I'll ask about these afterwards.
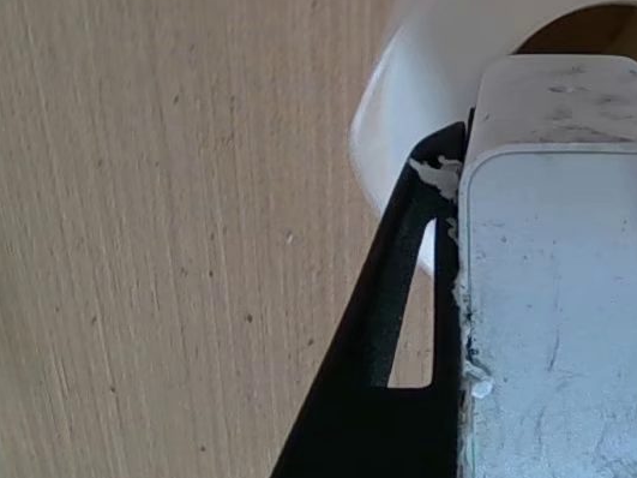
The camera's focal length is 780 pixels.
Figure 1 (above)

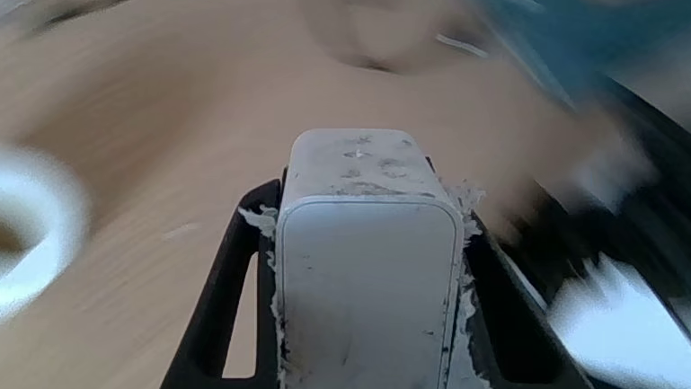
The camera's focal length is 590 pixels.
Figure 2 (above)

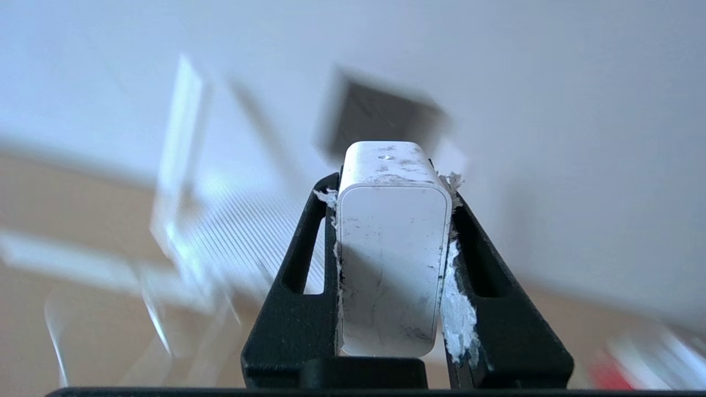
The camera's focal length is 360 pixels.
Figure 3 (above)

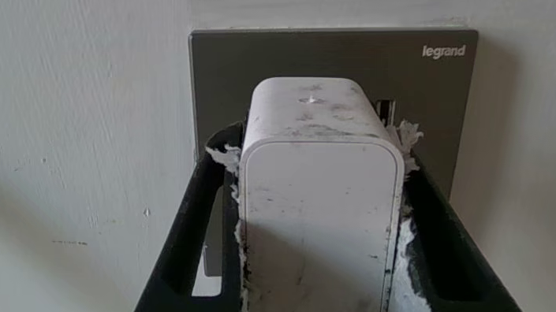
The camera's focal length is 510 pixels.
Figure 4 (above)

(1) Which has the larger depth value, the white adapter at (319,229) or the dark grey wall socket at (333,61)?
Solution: The dark grey wall socket.
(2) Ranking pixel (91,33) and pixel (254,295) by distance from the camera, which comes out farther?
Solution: Pixel (91,33).
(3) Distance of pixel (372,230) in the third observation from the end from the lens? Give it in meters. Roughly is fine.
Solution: Approximately 0.10m.
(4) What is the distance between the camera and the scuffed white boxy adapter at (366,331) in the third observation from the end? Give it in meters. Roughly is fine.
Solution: Approximately 0.11m.
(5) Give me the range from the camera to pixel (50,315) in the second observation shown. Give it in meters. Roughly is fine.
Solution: Approximately 0.38m.
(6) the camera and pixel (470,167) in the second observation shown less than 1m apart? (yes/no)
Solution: Yes.
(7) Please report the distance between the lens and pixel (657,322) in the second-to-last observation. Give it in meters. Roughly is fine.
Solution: Approximately 0.45m.
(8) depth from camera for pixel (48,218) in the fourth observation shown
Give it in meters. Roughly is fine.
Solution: Approximately 0.20m.
